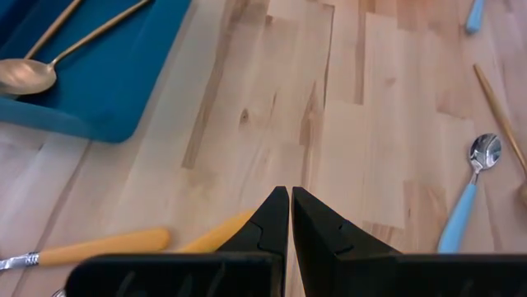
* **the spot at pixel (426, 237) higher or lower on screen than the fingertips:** Lower
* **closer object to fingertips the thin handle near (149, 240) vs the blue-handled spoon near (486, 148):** The thin handle
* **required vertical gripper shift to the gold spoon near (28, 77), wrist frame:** Up by 3.5 cm
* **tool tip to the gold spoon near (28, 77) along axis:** 16.4 cm
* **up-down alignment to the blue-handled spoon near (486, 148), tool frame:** Down by 3.8 cm
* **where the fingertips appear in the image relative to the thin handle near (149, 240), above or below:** Above
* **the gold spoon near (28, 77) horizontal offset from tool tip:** Left by 23.8 cm
